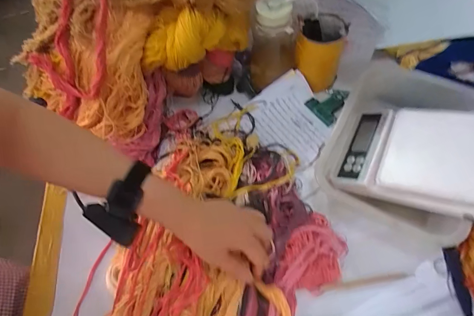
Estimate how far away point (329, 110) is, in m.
0.596
